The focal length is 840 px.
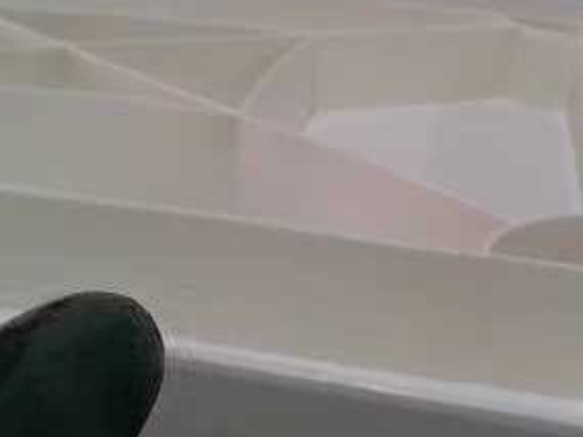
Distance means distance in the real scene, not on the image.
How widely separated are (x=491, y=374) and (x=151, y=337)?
6.5 cm

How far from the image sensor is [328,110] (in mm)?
309

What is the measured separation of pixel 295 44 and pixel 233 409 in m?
0.198

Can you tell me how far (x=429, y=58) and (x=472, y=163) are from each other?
68 mm

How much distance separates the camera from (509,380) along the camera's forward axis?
0.141 meters

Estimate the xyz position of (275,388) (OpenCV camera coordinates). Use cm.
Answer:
(-0.3, 2.7, 13.3)

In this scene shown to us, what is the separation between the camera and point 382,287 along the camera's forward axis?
140 mm

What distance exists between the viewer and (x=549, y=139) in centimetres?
29.2

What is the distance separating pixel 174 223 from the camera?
14.3 centimetres

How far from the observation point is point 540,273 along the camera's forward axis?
12.9cm

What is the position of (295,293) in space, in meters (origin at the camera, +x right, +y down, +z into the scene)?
(0.001, 0.013, 0.144)

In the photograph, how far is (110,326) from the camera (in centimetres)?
9.3

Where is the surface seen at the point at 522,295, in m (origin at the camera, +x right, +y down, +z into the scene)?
(0.037, 0.012, 0.133)

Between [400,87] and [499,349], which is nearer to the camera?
[499,349]

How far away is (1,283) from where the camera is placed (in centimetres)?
15.6

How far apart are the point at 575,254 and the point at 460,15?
19.6 centimetres

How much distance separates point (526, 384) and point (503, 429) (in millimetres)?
17

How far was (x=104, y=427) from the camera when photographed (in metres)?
0.086
